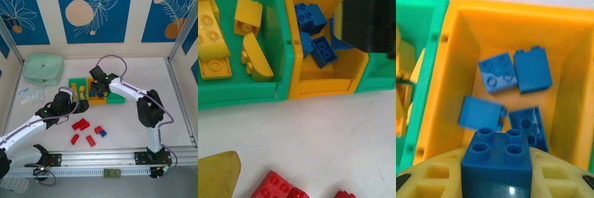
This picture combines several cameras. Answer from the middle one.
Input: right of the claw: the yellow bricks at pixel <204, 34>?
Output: no
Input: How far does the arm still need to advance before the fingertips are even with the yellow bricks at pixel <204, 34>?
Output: 11.8 cm
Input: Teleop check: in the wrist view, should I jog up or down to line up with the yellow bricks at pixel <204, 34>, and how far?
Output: 5.9 cm up
